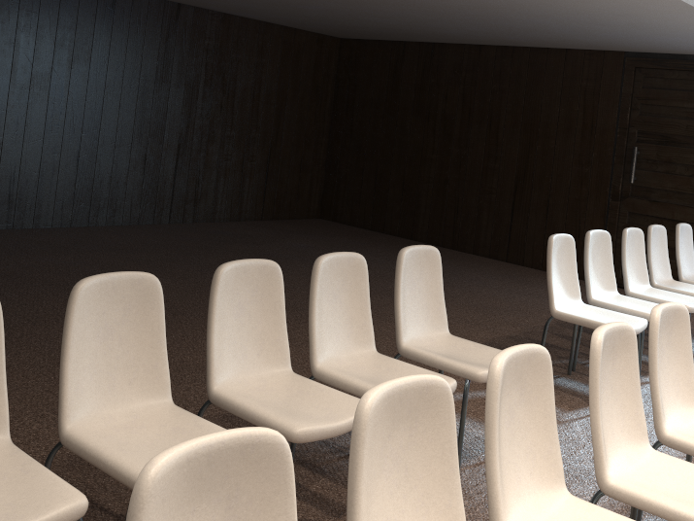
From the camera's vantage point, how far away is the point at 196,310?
6041mm

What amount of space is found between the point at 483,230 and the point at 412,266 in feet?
19.9

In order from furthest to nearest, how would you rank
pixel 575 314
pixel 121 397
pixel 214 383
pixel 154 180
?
pixel 154 180 > pixel 575 314 > pixel 214 383 > pixel 121 397

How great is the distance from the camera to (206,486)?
1.62 m

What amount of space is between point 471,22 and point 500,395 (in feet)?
20.0

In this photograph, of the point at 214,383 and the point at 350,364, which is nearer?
the point at 214,383

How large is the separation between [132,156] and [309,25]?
107 inches

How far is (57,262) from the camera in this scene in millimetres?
6898

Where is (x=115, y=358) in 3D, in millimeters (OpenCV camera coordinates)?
(-748, 309, 2812)

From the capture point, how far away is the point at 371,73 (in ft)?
35.9

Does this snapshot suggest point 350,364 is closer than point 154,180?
Yes

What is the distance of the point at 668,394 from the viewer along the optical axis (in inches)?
140

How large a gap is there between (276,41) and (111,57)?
8.12ft

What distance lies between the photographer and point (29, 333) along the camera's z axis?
501 centimetres

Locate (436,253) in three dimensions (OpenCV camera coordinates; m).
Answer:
(0.44, -0.04, 4.29)

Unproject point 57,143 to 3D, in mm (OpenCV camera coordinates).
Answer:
(-2853, -1127, 8195)

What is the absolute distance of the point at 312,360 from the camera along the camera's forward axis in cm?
355

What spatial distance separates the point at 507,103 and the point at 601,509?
7655 mm

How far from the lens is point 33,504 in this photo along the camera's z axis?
7.16 feet

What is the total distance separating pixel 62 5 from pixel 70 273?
291 centimetres

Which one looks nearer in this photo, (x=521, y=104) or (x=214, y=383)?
(x=214, y=383)

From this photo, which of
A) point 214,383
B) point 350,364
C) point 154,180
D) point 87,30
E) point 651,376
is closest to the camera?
point 214,383

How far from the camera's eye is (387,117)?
10.8 metres
